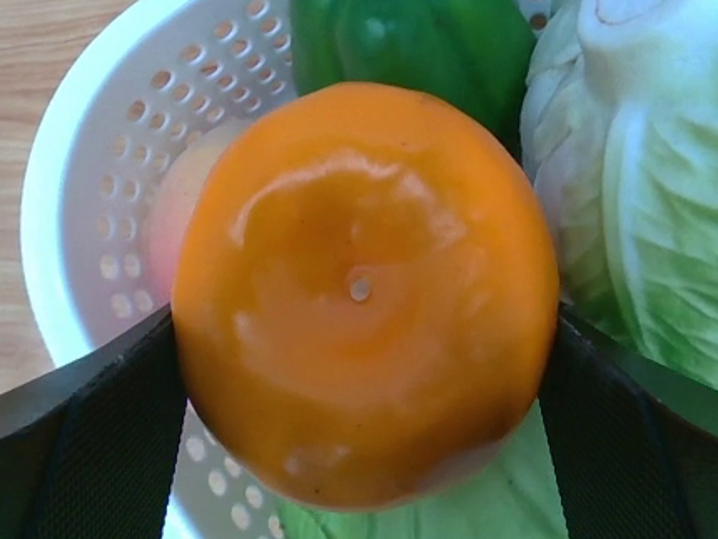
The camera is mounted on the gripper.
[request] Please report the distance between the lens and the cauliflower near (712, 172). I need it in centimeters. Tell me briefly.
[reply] 11.0 cm from the camera.
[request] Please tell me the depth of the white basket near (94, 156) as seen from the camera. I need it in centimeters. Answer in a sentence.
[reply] I'd say 17.4 cm.
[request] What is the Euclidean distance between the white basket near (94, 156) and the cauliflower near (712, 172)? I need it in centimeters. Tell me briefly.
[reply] Approximately 14.9 cm.
